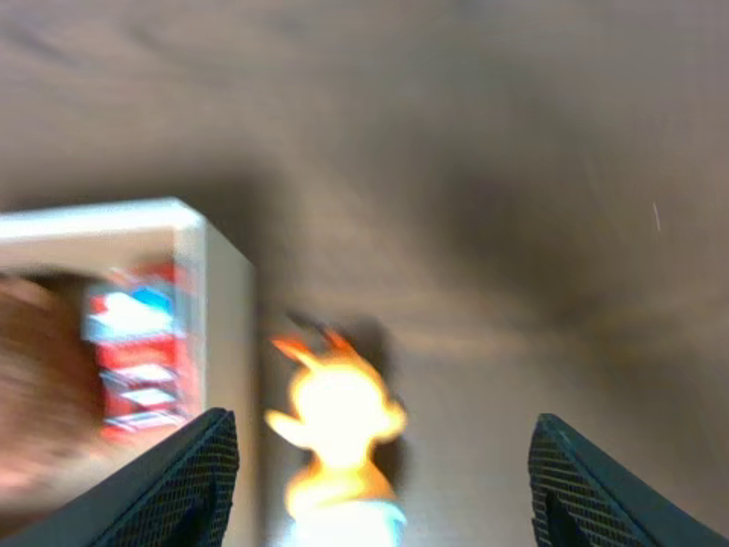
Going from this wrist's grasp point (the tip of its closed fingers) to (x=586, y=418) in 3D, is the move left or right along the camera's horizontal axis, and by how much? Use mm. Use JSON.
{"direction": "right", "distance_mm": 130}

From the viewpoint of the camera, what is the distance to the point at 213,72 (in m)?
0.347

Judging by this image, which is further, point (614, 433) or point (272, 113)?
point (272, 113)

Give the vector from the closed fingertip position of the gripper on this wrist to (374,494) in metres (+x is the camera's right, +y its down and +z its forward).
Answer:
(0.003, 0.079, 0.158)

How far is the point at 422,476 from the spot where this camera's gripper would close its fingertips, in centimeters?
20.9

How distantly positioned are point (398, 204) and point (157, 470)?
265 millimetres

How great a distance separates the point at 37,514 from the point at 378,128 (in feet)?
1.023

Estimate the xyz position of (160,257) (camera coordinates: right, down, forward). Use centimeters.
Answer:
(-11.6, -0.9, 28.3)

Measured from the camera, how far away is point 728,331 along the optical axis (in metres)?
0.294

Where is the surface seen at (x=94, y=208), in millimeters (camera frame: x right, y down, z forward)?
(-179, -43, 329)

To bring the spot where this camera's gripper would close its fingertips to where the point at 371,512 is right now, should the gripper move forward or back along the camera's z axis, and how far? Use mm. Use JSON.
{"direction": "forward", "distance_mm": 153}

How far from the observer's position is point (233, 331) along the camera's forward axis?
10.15 inches

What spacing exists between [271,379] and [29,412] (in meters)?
0.121

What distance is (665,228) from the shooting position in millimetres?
310

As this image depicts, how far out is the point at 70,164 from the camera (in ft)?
1.104

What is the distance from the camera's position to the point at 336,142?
33.3 centimetres

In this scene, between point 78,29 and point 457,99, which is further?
point 78,29

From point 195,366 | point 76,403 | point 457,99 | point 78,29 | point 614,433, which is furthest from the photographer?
point 78,29

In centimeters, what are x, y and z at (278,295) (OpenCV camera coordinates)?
(-5.4, 1.4, 31.2)

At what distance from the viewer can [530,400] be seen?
0.291 m

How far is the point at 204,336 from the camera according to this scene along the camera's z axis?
0.214 metres

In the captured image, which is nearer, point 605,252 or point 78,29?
point 605,252

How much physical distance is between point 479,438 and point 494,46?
26.4 cm

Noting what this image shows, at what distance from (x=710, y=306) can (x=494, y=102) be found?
7.46 inches

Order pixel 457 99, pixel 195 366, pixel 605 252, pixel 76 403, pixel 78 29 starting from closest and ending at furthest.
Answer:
pixel 195 366 → pixel 76 403 → pixel 605 252 → pixel 457 99 → pixel 78 29

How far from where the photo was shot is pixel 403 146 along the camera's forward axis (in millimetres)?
330

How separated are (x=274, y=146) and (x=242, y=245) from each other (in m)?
0.071
